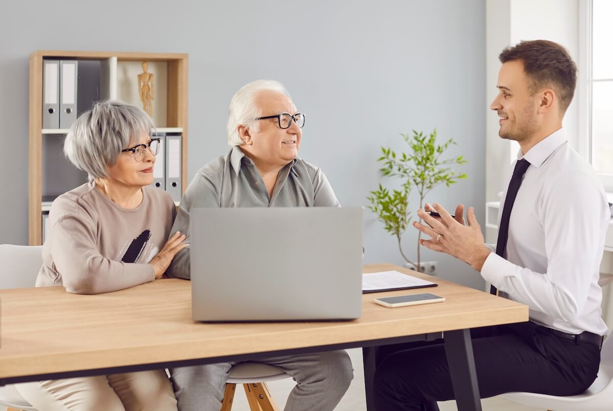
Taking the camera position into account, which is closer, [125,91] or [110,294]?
[110,294]

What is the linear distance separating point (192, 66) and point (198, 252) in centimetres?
247

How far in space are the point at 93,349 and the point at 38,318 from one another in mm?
287

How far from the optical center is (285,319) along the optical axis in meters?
1.30

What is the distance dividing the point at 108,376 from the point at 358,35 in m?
2.77

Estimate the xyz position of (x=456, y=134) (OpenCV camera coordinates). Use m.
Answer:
(0.98, -0.46, 4.14)

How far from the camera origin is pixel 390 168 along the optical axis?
13.0 feet

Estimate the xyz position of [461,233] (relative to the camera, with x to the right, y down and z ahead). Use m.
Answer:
(0.42, 0.08, 1.74)

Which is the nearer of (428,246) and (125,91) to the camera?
(428,246)

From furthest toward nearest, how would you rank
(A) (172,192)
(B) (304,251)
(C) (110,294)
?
(A) (172,192) > (C) (110,294) > (B) (304,251)

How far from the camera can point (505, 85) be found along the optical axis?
192cm

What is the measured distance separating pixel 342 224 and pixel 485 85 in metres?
3.22

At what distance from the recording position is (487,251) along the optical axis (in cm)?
172

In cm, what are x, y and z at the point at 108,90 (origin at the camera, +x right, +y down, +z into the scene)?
(-99, -57, 318)

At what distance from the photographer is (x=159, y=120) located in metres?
3.45

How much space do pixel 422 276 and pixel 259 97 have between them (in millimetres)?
797

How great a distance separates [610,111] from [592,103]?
0.13 metres

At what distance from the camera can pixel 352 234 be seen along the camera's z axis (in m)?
1.27

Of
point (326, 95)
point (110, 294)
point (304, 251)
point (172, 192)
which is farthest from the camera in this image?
point (326, 95)

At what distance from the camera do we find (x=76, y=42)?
330 cm

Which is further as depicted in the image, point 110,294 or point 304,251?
point 110,294

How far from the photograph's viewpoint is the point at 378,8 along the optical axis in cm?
390

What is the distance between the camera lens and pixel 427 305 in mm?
1465
